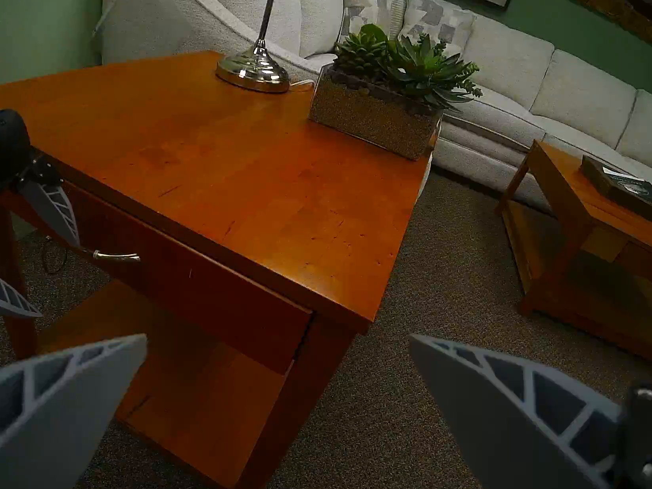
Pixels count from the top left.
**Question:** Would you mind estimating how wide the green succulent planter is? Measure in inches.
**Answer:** 3.4 inches.

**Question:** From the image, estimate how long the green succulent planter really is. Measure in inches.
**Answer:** 8.1 inches.

